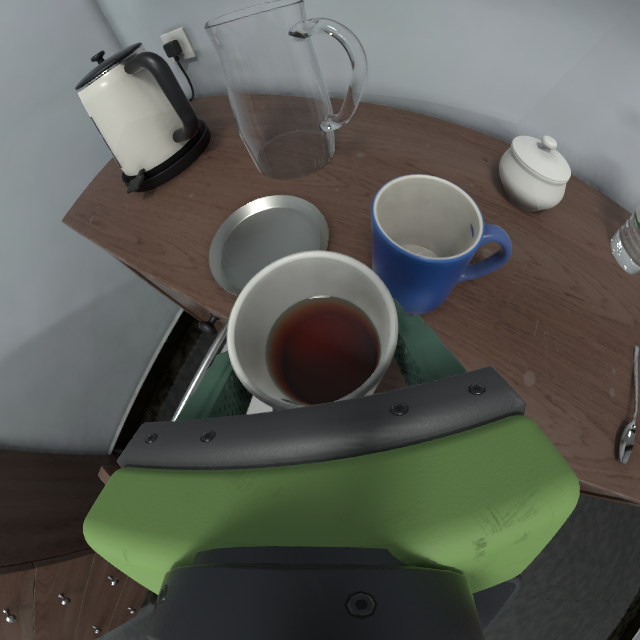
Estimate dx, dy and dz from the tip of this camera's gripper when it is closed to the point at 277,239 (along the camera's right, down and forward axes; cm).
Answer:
(-4.6, -9.2, 11.6)

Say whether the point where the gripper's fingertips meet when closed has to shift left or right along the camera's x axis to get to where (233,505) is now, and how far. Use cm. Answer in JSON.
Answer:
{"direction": "left", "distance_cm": 1.7}

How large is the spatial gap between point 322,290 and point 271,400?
8.0 centimetres

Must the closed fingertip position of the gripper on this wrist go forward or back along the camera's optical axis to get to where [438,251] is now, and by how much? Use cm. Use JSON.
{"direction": "forward", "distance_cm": 6.9}

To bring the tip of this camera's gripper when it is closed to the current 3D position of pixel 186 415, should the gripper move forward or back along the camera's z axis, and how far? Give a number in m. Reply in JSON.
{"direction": "back", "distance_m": 0.086}

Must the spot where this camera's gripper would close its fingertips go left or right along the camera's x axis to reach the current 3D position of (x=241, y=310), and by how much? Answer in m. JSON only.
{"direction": "left", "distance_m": 0.039}

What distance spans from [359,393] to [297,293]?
8.1cm

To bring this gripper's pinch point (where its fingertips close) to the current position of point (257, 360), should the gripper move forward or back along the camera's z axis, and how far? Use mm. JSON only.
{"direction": "back", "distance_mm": 27}

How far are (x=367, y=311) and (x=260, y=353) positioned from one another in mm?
68

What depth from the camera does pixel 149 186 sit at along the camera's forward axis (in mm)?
377

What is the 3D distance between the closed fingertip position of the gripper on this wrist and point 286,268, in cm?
5.3

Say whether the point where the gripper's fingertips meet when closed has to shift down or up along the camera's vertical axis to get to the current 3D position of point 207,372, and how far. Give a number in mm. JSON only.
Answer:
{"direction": "down", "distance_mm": 20}

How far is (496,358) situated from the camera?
226 mm

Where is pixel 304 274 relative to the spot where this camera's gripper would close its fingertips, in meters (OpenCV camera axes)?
(-0.009, -0.031, -0.028)

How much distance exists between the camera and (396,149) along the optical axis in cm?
33.2

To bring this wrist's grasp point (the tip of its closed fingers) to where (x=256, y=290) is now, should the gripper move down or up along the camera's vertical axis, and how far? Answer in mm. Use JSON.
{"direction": "up", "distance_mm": 21}

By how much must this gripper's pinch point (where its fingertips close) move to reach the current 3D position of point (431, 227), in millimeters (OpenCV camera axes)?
(99, -88, 50)

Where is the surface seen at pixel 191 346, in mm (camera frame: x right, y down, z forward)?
(-558, 115, 1171)

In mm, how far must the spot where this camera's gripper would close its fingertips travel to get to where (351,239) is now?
140

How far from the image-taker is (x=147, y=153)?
0.333m
